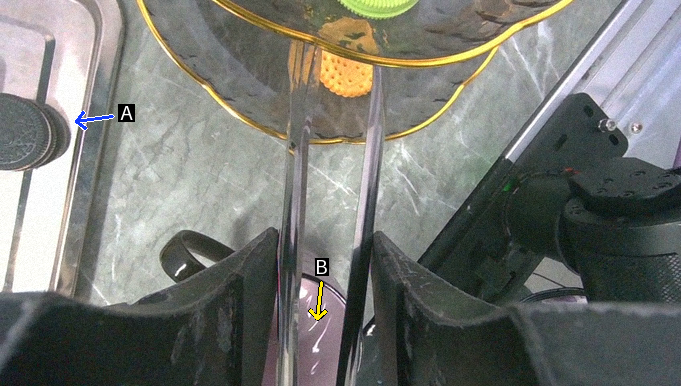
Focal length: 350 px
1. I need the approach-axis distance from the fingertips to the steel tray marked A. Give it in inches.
3.8
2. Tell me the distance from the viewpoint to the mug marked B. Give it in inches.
7.1
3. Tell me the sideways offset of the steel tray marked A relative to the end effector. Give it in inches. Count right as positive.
-6.5
